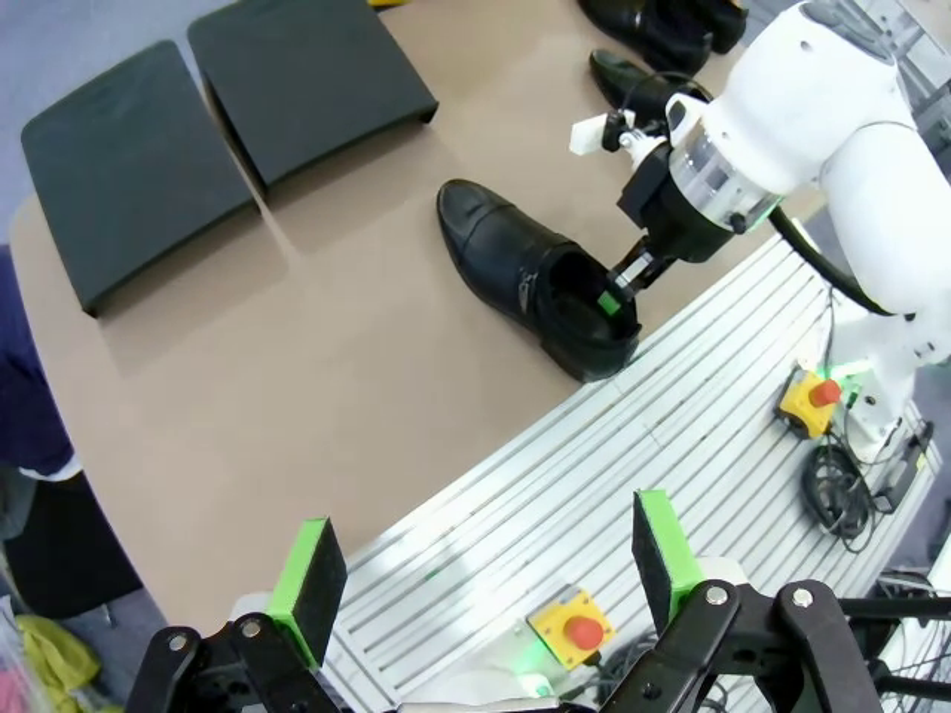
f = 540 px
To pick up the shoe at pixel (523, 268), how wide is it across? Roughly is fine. Around 10 cm across.
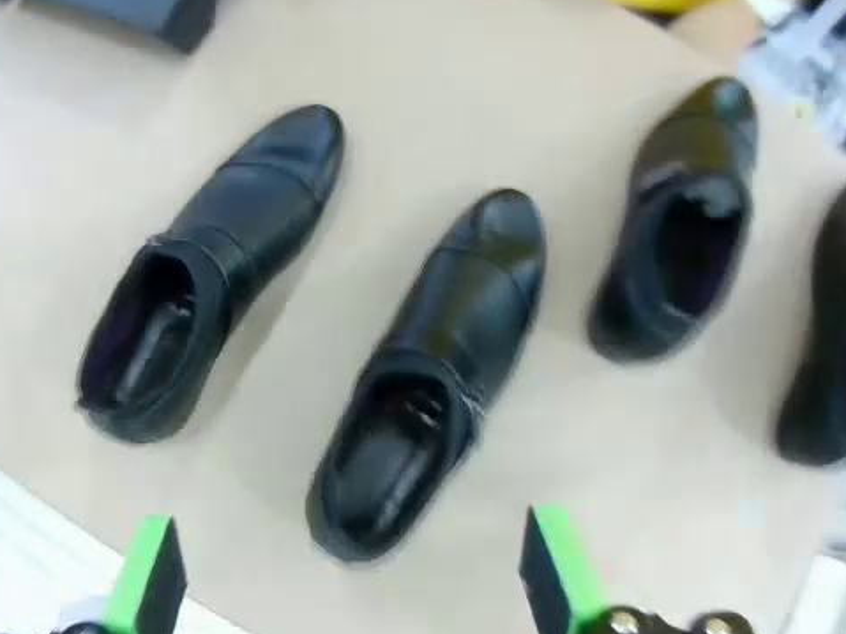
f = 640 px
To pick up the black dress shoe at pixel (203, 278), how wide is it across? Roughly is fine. Around 7 cm across.
